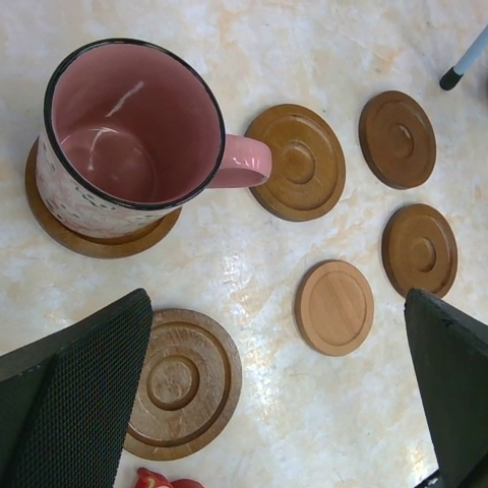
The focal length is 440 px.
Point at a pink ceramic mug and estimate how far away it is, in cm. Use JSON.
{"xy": [136, 146], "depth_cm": 32.2}
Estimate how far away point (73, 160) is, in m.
0.304
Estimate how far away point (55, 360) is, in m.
0.086
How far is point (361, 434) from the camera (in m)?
0.422
